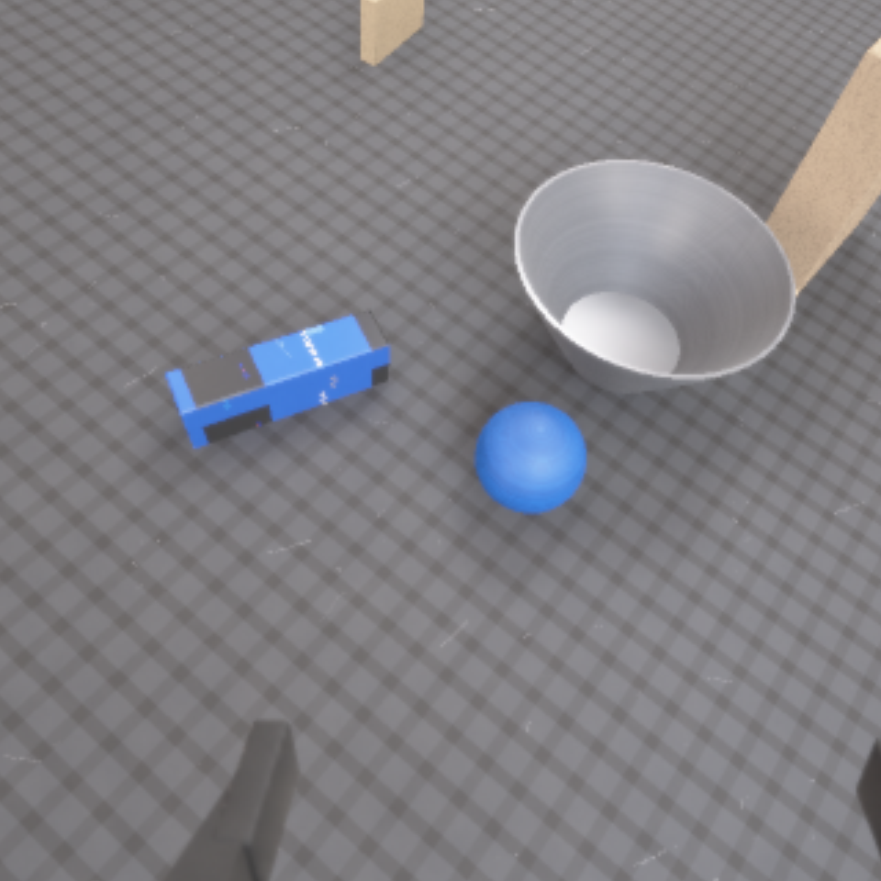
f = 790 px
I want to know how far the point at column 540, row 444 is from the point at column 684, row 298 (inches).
5 in
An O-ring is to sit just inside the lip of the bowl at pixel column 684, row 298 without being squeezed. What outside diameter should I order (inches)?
4 in
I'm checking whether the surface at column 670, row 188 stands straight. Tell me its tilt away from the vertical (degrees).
26°
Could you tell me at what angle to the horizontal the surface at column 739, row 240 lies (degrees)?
63°
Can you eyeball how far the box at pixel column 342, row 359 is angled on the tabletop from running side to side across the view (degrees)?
26°
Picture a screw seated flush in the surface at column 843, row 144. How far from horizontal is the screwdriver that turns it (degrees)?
0°
